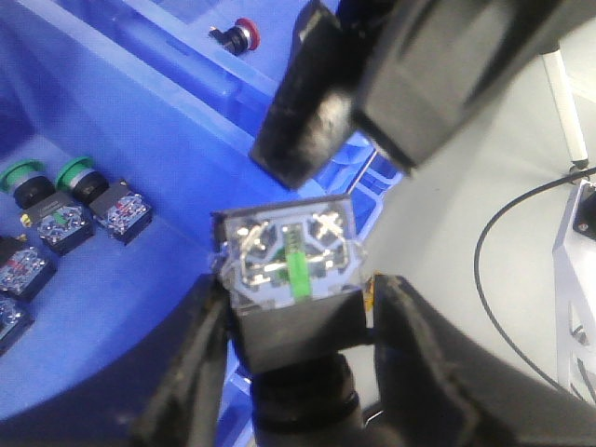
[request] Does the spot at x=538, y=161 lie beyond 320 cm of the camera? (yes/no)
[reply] No
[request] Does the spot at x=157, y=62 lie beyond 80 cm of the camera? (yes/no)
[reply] No
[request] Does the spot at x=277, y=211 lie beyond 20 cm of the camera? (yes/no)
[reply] No
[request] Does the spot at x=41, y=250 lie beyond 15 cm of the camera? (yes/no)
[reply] Yes
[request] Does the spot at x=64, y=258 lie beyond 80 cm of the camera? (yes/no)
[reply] No
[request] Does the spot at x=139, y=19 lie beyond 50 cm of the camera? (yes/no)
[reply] No
